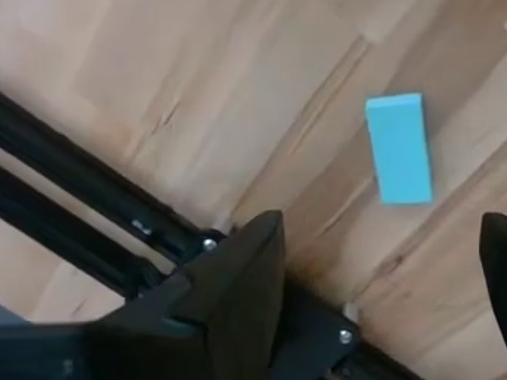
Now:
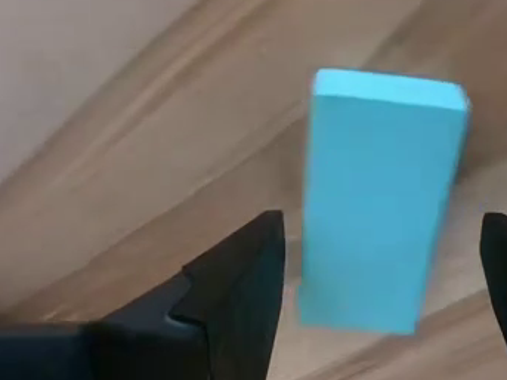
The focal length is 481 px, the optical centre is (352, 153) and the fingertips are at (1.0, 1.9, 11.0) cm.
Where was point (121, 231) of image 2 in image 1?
[307, 182]
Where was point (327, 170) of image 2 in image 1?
[378, 135]
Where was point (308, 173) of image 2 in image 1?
[372, 143]
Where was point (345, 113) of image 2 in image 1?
[378, 112]
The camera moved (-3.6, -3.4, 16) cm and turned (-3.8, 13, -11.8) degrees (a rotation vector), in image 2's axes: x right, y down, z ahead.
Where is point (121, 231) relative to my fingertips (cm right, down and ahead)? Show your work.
In image 1: (307, 182)
Lens distortion: small
Without the rotation = (307, 182) rotated by (3.8, -13, 11.8) degrees = (191, 129)
Shift in y = 129 − 231 = -102 px
Pixels from centre = 129 − 153 = -24 px
Depth = (focal length × move down − pixels from centre × move ahead) ÷ shift = (481 × (-3.4) − (-24) × 16) ÷ (-102) = (-1635.4 − (-384)) ÷ (-102) = -1251.4 ÷ (-102) = 12.3 cm
Right of the camera = (x − centre x) × depth ÷ focal length = (121 − 352) × 12.3 ÷ 481 = -5.9 cm
Down from the camera = (y − centre y) × depth ÷ focal length = (231 − 153) × 12.3 ÷ 481 = 2.0 cm
Offset = (right, down, depth) − fingertips = (-5.9, 2.0, 12.3) − (1.0, 1.9, 11.0) = (-6.9, 0.1, 1.3) cm
Between the fingers? no
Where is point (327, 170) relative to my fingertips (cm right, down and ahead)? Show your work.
In image 1: (378, 135)
Lens distortion: small
Without the rotation = (378, 135) rotated by (3.8, -13, 11.8) degrees = (275, 97)
Shift in y = 97 − 170 = -73 px
Pixels from centre = 97 − 153 = -56 px
Depth = (focal length × move down − pixels from centre × move ahead) ÷ shift = (481 × (-3.4) − (-56) × 16) ÷ (-73) = (-1635.4 − (-896)) ÷ (-73) = -739.4 ÷ (-73) = 10.1 cm
Right of the camera = (x − centre x) × depth ÷ focal length = (327 − 352) × 10.1 ÷ 481 = -0.5 cm
Down from the camera = (y − centre y) × depth ÷ focal length = (170 − 153) × 10.1 ÷ 481 = 0.4 cm
Offset = (right, down, depth) − fingertips = (-0.5, 0.4, 10.1) − (1.0, 1.9, 11.0) = (-1.5, -1.5, -0.9) cm
Between the fingers? maybe
